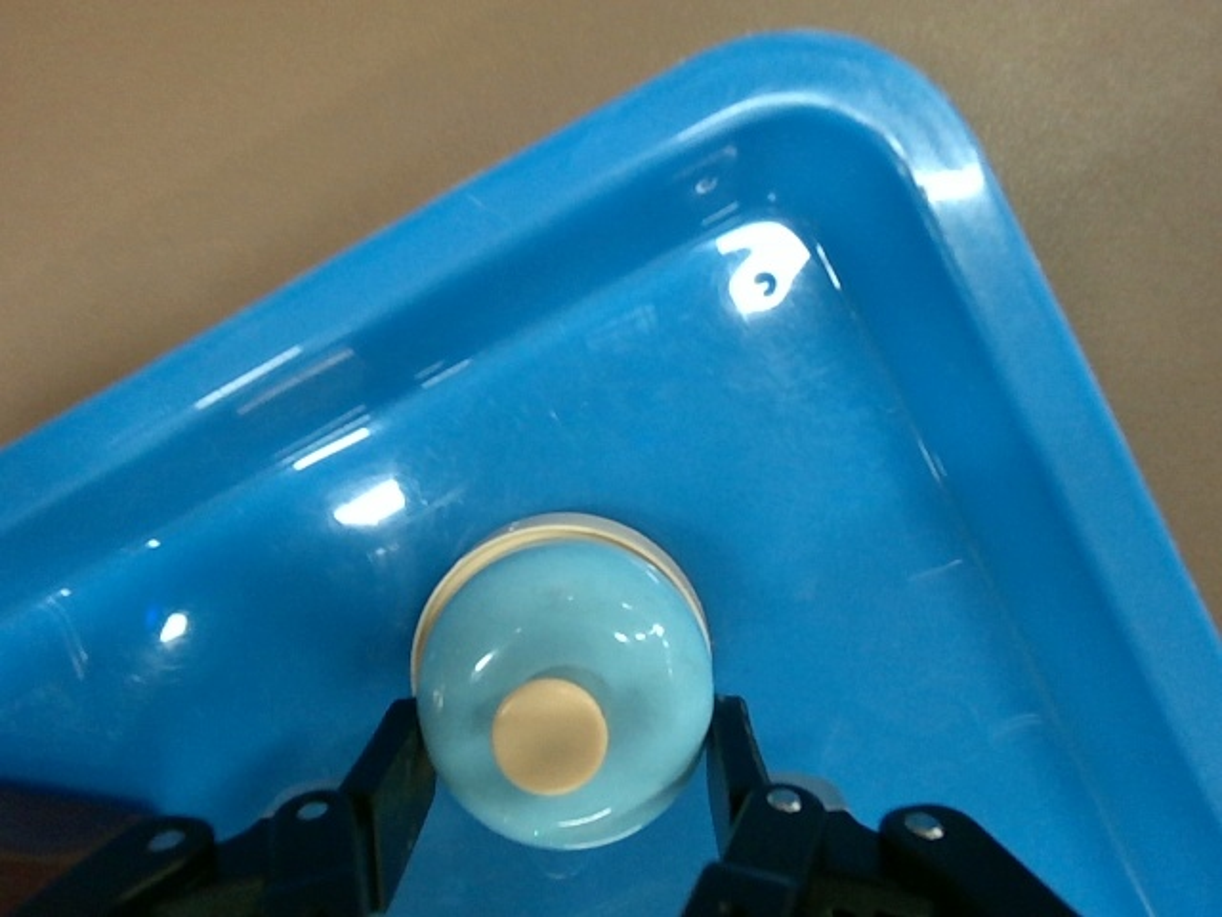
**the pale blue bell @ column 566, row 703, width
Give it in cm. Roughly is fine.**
6 cm, roughly.

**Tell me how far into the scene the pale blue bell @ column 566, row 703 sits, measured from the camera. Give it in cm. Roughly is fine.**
The pale blue bell @ column 566, row 703 sits about 12 cm away.

